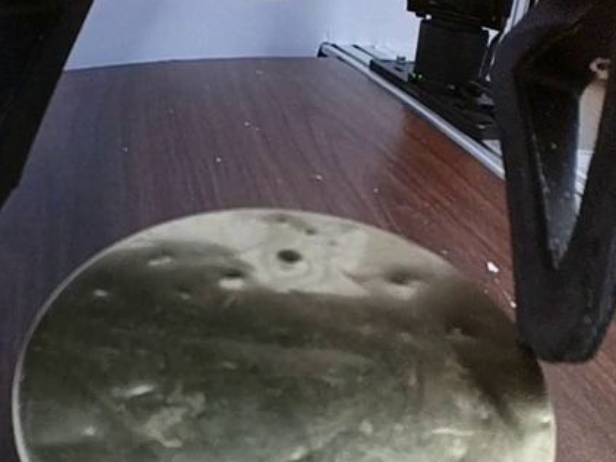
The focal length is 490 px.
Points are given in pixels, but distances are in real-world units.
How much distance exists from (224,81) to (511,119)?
1.201ft

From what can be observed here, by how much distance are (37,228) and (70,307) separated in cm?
16.3

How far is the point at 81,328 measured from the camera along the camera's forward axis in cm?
6.6

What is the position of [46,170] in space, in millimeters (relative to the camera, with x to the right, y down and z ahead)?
(-150, -38, 255)

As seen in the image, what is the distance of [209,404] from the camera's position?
59mm

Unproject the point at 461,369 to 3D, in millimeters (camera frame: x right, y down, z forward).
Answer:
(24, 21, 70)

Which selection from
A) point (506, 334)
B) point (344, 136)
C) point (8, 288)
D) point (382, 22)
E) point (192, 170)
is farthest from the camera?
point (382, 22)

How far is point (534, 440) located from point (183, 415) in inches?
1.91

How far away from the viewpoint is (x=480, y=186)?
282mm

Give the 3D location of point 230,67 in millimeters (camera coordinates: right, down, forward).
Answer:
(-74, -162, 465)

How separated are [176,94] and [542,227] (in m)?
0.354

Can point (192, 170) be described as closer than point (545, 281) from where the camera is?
No

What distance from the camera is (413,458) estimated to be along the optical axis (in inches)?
2.22

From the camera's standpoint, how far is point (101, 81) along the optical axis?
0.413 meters

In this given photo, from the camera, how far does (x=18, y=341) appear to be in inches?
5.75

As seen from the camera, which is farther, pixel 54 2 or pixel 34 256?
pixel 34 256

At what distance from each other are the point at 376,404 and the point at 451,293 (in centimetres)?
3.0

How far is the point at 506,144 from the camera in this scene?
96mm

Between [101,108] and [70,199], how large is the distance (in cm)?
14.9

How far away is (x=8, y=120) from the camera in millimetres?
77

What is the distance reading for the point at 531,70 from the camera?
9.5 cm

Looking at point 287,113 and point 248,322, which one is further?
point 287,113

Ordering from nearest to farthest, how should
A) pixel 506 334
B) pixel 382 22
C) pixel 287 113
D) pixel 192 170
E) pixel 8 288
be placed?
pixel 506 334 → pixel 8 288 → pixel 192 170 → pixel 287 113 → pixel 382 22
